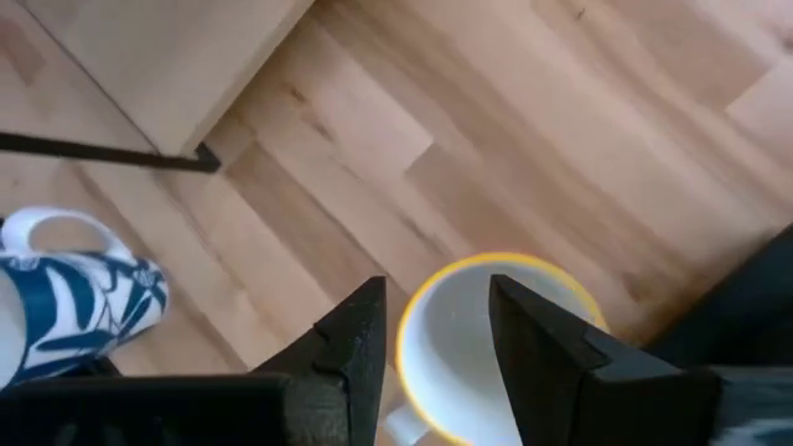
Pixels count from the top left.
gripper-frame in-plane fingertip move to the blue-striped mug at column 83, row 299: 20.8 cm left; 7.4 cm down.
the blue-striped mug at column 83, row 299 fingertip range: 25.0 cm.
